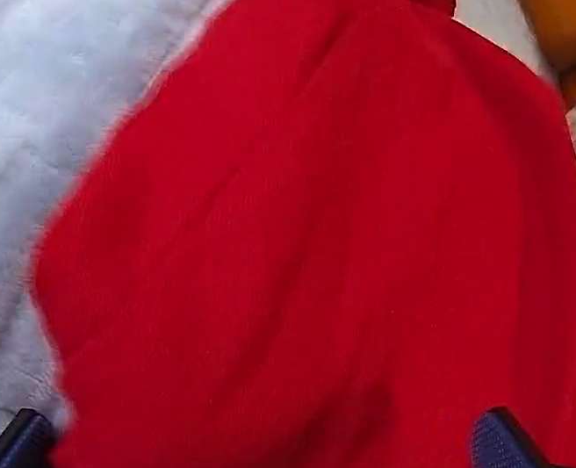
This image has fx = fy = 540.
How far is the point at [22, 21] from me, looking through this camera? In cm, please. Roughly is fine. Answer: 12 centimetres
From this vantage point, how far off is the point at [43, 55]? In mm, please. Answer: 126 millimetres
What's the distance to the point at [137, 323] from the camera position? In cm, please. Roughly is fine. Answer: 10 centimetres
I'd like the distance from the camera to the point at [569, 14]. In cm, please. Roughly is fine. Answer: 66 centimetres
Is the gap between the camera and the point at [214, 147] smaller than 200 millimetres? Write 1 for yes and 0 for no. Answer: 1
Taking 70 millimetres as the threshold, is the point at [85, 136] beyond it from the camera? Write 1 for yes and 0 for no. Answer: 1
